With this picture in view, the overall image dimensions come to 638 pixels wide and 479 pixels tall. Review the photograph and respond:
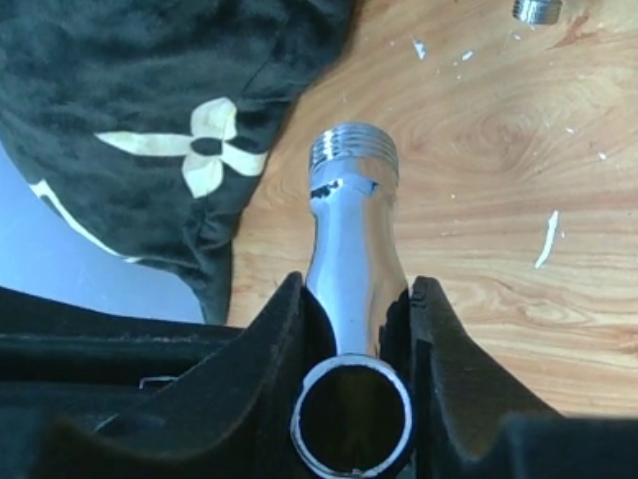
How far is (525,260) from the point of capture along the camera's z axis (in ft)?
1.154

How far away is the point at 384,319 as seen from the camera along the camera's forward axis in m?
0.125

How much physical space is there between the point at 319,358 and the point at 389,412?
1.6cm

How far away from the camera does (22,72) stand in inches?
19.79

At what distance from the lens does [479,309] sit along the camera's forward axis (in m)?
0.391

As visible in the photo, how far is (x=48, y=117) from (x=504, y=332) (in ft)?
1.194

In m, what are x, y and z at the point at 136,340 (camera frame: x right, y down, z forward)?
(-0.040, 0.022, 0.162)

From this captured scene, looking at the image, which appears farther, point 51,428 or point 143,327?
point 143,327

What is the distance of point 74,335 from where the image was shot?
0.535 ft

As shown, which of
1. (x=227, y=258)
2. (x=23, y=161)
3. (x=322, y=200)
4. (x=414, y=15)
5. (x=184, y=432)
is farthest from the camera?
(x=227, y=258)

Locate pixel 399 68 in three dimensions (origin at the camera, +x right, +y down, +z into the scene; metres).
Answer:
(0.049, -0.104, 0.419)

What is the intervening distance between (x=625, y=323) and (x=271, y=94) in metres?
0.300

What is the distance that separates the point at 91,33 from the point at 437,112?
22.1cm

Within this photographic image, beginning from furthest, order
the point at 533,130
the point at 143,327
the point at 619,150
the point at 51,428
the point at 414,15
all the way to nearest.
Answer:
the point at 414,15, the point at 533,130, the point at 619,150, the point at 143,327, the point at 51,428

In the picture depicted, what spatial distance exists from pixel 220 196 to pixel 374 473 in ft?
1.768

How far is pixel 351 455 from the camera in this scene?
11.6cm

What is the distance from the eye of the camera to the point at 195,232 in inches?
27.11

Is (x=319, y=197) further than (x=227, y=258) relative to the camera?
No

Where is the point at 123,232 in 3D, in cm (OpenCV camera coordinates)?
(-17.8, -0.8, 67.6)

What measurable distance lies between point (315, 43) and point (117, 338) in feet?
1.035

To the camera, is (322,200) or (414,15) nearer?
(322,200)

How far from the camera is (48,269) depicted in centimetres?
79.6

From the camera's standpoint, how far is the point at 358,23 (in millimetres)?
449
